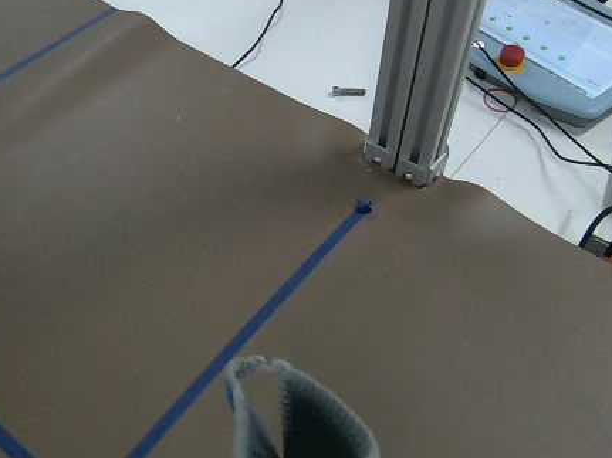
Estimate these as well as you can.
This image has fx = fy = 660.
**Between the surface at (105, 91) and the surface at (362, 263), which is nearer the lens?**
the surface at (362, 263)

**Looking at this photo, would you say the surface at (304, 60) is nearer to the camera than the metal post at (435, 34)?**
no

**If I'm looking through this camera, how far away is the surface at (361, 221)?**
around 56.6 cm

